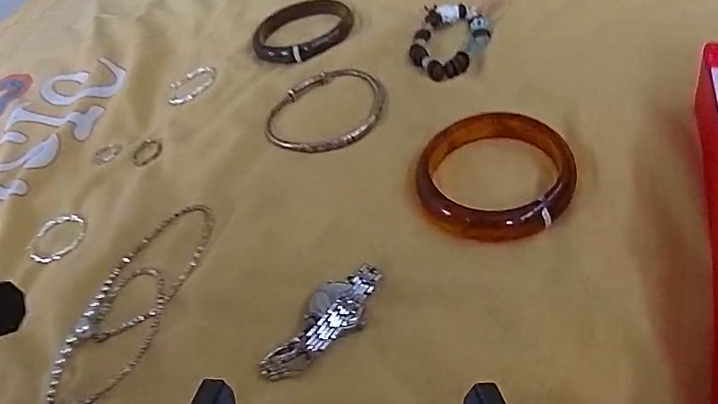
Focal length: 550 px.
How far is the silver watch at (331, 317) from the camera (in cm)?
22.6
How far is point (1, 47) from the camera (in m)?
0.60
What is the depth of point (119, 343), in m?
0.23
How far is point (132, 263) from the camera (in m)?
0.26
